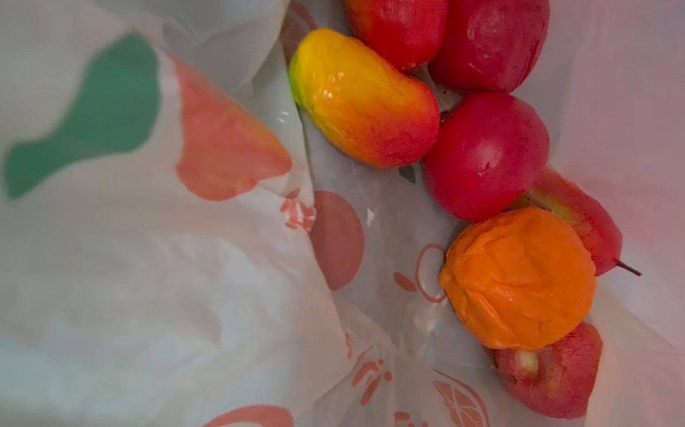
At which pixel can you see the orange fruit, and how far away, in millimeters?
(519, 279), 190 millimeters

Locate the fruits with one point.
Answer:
(486, 153)

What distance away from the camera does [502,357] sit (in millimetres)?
237

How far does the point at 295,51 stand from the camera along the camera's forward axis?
0.170 m

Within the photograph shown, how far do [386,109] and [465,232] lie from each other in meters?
0.082

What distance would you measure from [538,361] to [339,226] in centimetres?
14.0

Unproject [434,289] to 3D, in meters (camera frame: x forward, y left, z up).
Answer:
(0.226, -0.053, -0.042)

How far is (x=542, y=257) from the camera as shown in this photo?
0.189 meters

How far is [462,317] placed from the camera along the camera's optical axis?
21.4cm

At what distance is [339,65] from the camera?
0.164 metres

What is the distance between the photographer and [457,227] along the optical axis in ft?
0.794

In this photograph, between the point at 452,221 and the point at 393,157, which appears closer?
the point at 393,157

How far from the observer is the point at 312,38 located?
16.7cm

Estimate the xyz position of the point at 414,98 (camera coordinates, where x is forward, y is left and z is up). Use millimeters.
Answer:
(176, -31, 46)

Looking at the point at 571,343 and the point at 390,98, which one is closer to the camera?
the point at 390,98

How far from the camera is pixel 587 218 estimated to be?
23.2 centimetres

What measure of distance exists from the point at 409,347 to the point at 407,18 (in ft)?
0.500
